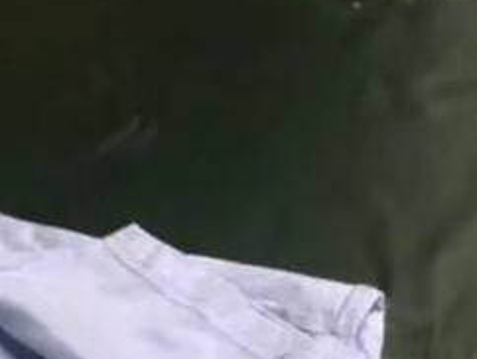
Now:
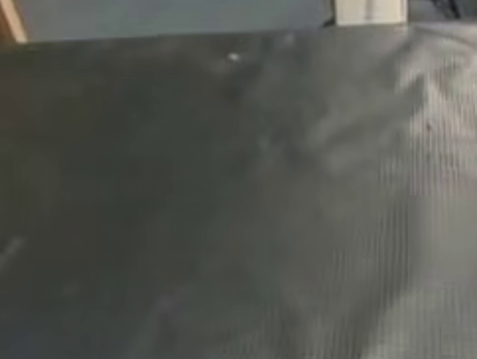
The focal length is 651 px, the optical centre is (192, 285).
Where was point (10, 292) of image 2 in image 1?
[146, 169]
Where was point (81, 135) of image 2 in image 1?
[213, 51]
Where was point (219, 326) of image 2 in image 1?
[320, 221]
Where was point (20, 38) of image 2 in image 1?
out of view
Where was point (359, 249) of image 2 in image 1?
[445, 183]
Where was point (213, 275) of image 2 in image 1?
[319, 182]
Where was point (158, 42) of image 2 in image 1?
out of view
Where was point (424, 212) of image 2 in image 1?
out of view
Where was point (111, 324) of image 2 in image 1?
[230, 205]
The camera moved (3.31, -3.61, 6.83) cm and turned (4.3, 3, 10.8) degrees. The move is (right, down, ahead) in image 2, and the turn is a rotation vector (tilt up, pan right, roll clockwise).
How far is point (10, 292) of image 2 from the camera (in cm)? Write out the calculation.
In image 1: (146, 169)
Lens distortion: small
Corrected for the turn = (146, 169) rotated by (-4.3, -3, -10.8) degrees = (96, 232)
Shift in x = 96 - 10 = 86 px
Pixels from centre = 96 - 192 = -96 px
Depth = (focal length × move right - pixels from centre × move ahead) / shift = (651 × 3.31 - (-96) × 6.83) / 86 = (2154.81 - (-655.68)) / 86 = 2810.49 / 86 = 32.7 cm
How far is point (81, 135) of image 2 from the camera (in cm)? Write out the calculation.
In image 1: (213, 51)
Lens distortion: small
Corrected for the turn = (213, 51) rotated by (-4.3, -3, -10.8) degrees = (140, 108)
Shift in x = 140 - 81 = 59 px
Pixels from centre = 140 - 192 = -52 px
Depth = (focal length × move right - pixels from centre × move ahead) / shift = (651 × 3.31 - (-52) × 6.83) / 59 = (2154.81 - (-355.16)) / 59 = 2509.97 / 59 = 42.5 cm
